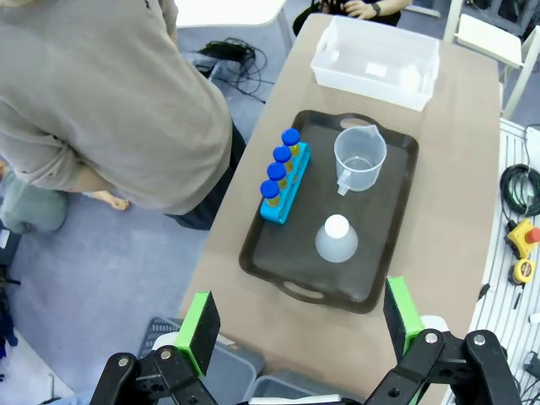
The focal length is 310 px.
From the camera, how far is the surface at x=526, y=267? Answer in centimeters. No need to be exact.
about 58 centimeters
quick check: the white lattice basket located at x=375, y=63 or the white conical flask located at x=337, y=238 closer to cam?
the white conical flask
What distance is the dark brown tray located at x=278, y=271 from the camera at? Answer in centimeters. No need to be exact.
about 62 centimeters
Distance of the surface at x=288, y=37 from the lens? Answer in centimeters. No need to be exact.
about 122 centimeters
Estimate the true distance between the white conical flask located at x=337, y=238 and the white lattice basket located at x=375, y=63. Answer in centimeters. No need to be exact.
about 52 centimeters
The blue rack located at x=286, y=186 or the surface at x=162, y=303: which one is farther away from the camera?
the surface at x=162, y=303
